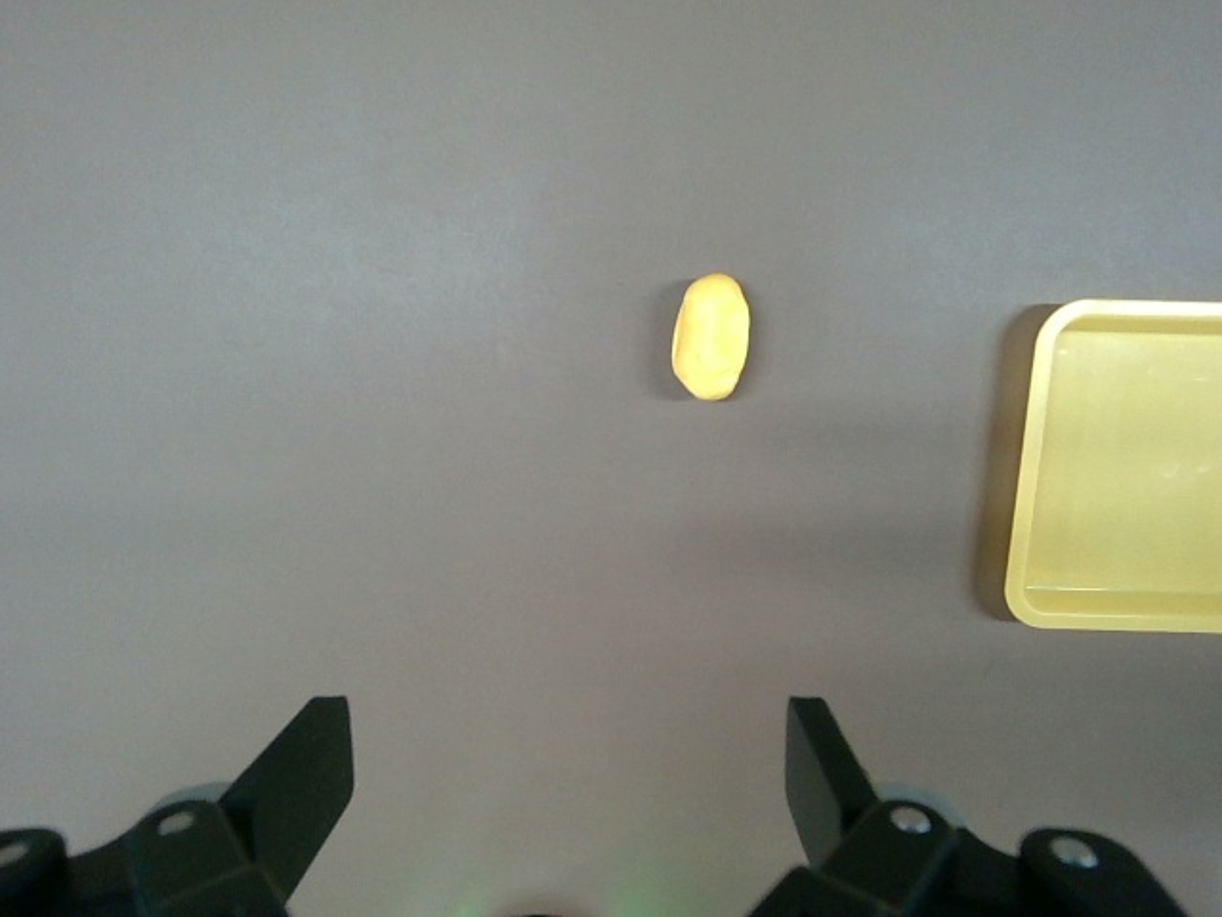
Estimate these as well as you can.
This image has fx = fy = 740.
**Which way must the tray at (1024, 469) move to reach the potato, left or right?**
left

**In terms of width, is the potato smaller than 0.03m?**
no

